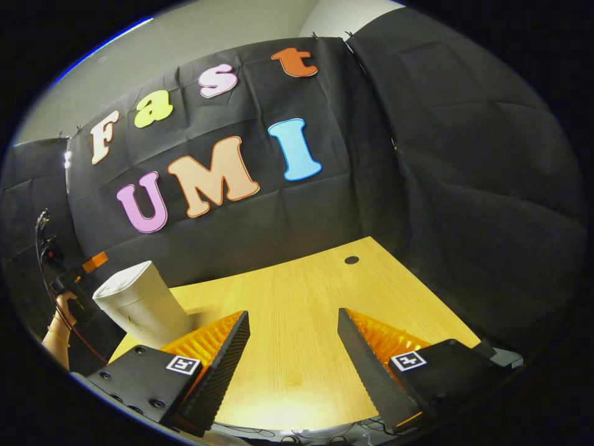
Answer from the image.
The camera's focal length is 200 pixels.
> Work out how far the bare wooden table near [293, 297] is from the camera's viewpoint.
Maybe 633 mm.
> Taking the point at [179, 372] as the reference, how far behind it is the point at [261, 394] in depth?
Around 220 mm deeper.
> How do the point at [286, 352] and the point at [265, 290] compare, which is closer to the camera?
Pretty sure it's the point at [286, 352].
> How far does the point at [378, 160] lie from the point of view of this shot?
Somewhere near 854 mm.
